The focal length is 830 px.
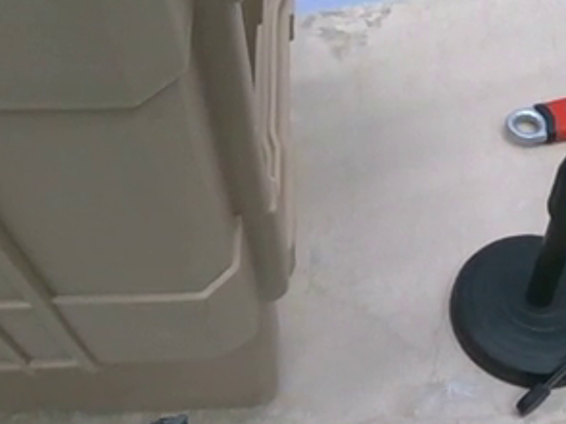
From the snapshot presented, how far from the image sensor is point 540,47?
669 mm

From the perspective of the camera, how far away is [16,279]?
0.239 metres

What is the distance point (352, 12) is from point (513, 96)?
156mm

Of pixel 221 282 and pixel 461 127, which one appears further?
pixel 461 127

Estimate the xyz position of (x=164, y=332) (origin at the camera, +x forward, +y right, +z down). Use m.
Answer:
(0.275, -0.037, 0.039)

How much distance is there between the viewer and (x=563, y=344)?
1.587 feet

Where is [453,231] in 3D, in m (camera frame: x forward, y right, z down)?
(0.561, 0.118, 0.013)

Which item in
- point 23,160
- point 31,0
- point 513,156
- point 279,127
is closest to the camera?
point 31,0

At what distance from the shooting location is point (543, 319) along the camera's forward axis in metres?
0.493

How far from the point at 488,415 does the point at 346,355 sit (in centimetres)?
9.5

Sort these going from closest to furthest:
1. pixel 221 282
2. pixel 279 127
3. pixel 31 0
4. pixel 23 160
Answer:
pixel 31 0, pixel 23 160, pixel 221 282, pixel 279 127

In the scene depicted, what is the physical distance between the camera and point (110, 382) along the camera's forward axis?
1.495ft

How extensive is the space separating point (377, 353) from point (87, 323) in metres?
0.272

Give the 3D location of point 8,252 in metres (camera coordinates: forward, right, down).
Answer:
(0.229, -0.068, 0.011)

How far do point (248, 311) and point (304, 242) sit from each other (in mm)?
280

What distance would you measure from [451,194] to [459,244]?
0.144 feet

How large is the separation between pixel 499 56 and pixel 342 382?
31.5 cm

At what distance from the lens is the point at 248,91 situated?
218 mm

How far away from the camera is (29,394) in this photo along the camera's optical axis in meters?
0.474

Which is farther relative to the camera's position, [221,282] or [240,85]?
[221,282]

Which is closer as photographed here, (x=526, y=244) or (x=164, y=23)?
(x=164, y=23)

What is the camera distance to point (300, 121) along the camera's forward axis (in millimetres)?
631

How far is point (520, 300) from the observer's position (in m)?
0.503
